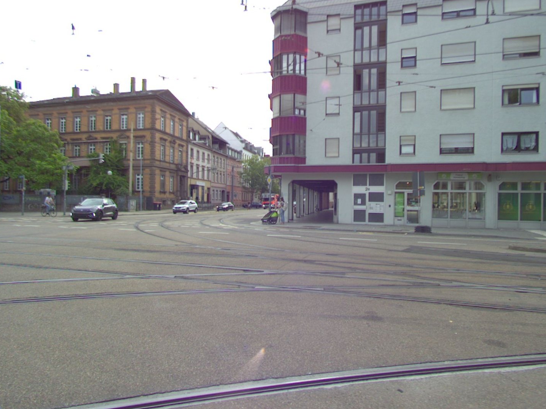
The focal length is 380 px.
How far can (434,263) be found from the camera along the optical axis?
9.22 metres

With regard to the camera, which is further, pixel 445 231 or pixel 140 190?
pixel 140 190

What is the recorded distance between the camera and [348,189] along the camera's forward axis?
25.7m

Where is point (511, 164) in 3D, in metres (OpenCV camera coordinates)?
(13.62, -2.22, 21.82)

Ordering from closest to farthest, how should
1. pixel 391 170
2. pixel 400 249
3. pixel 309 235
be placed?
1. pixel 400 249
2. pixel 309 235
3. pixel 391 170

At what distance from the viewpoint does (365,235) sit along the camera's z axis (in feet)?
58.0

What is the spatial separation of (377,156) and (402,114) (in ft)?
9.87

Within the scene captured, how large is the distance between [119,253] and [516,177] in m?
22.6

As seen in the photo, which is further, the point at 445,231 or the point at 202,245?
the point at 445,231

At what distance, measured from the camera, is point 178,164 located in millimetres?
59381

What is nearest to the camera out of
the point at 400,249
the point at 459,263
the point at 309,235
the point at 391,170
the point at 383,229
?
the point at 459,263

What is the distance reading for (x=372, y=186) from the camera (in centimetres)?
2519

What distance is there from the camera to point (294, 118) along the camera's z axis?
26047 millimetres

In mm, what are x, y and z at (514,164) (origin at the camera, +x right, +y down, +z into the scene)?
(13716, -2217, 21680)

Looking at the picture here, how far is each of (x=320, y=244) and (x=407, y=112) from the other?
15309mm

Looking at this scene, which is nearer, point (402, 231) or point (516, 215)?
point (402, 231)

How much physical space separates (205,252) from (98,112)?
52372 mm

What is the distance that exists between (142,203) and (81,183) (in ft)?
44.2

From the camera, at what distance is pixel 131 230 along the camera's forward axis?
1718 cm

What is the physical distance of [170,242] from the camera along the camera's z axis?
12880 millimetres

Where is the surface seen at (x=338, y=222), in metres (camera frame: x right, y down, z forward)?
(4.43, 1.20, 25.90)

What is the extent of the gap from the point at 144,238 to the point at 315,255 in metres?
6.60

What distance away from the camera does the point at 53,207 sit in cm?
3367
